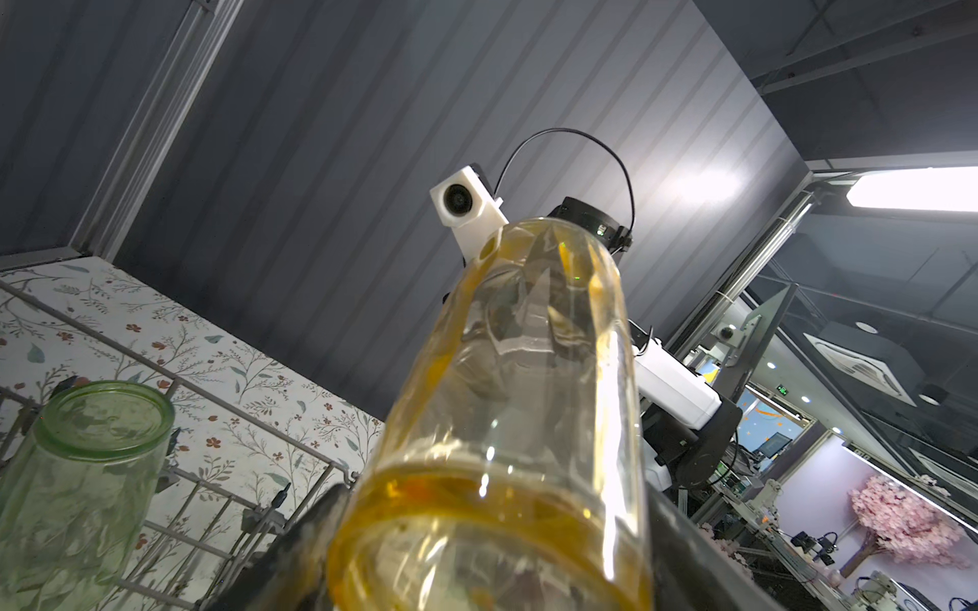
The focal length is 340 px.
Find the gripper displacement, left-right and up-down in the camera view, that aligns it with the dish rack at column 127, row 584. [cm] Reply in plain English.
About 29.9 cm left and 23.3 cm down.
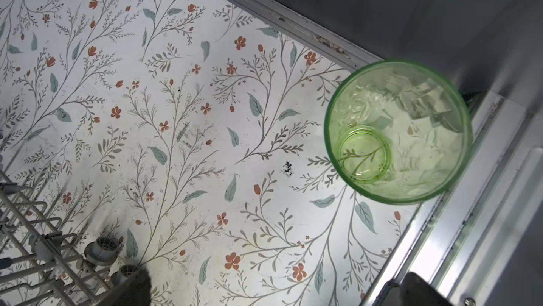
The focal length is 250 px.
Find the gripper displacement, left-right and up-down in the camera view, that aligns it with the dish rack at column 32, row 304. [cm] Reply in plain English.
About 32.0 cm left and 23.7 cm down.
